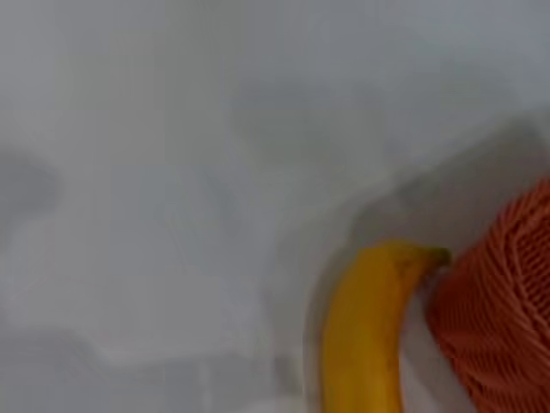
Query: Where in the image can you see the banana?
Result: 365,335
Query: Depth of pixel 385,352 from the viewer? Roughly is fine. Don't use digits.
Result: Twenty-nine centimetres
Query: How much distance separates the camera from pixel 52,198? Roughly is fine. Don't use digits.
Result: Twenty-nine centimetres
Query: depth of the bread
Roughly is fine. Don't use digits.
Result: Not in view
